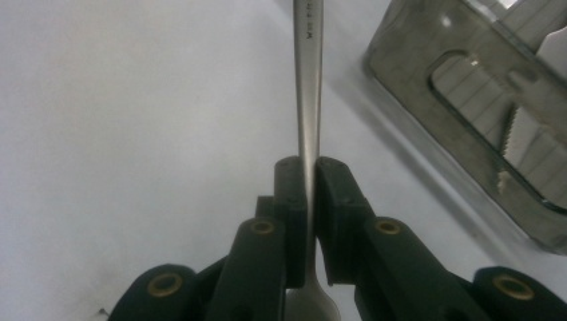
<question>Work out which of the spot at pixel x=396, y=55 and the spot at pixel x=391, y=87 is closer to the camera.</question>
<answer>spot at pixel x=396, y=55</answer>
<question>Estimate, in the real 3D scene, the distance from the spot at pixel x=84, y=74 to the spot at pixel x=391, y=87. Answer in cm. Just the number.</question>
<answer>17.5</answer>
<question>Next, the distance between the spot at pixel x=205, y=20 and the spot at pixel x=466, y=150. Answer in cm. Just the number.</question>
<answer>16.1</answer>
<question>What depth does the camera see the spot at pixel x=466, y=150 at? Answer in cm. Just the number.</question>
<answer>14.6</answer>
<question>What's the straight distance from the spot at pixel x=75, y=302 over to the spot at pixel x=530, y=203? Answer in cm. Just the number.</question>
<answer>23.3</answer>
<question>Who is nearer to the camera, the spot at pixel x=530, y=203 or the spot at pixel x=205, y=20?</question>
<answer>spot at pixel x=530, y=203</answer>
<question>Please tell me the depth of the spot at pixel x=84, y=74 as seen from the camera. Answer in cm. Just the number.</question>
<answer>16.7</answer>
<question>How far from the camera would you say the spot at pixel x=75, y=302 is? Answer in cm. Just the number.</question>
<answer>15.2</answer>
